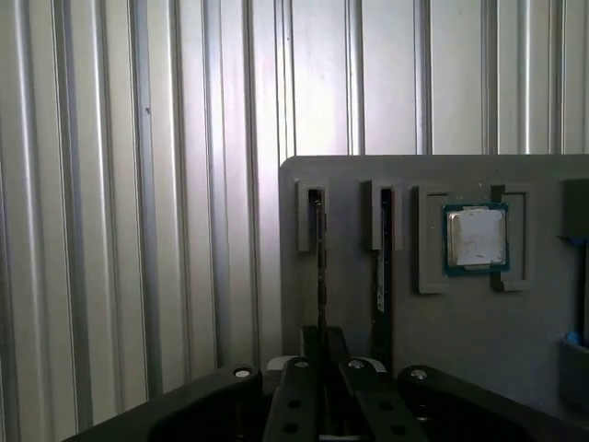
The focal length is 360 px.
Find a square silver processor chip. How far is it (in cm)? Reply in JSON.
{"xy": [477, 241], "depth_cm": 19.0}
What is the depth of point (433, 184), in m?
0.194
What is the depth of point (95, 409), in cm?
20.3
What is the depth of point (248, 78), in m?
0.200
